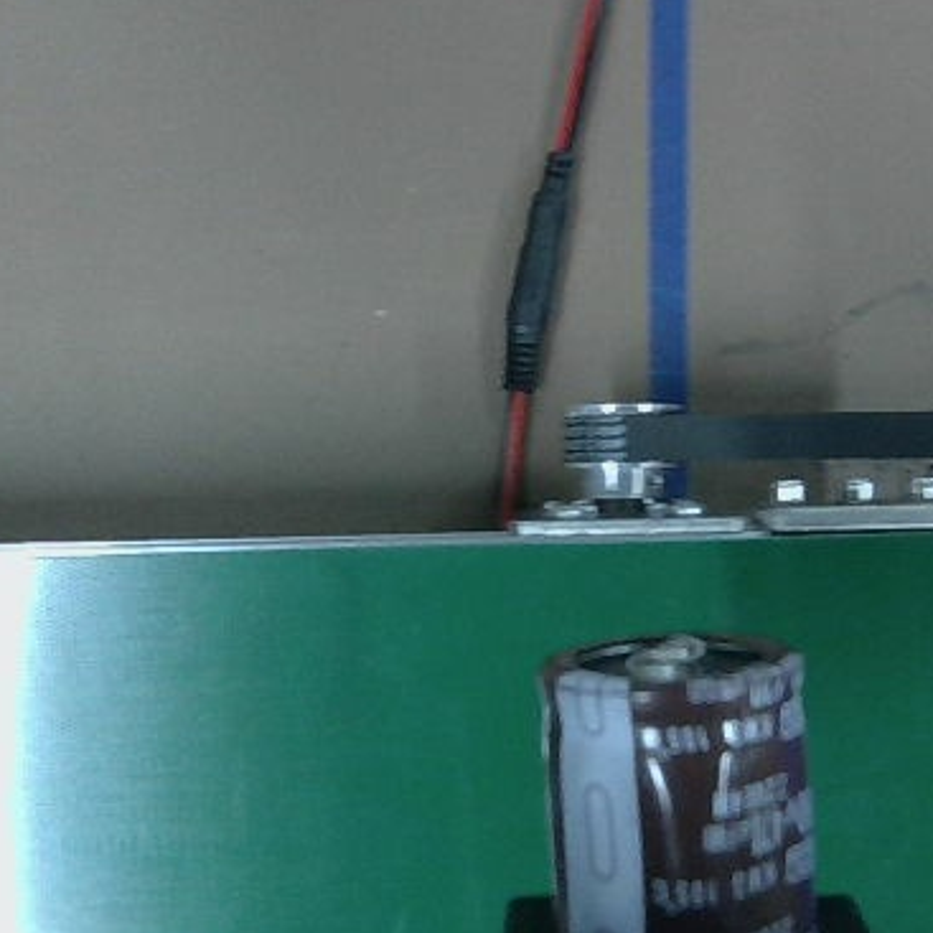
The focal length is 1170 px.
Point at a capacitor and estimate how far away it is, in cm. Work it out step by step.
Position in the image: (682, 837)
Edge pixels: (558, 896), (812, 880)
Apparent size = sqrt((812 - 558)**2 + (896 - 880)**2) = 255 px
Real size ~ 3.0 cm
Depth = focal length * real size / apparent size = 1170 * 3.0 / 255 = 13.8 cm
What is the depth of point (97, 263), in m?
0.292
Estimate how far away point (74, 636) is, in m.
0.234
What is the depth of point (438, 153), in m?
0.297
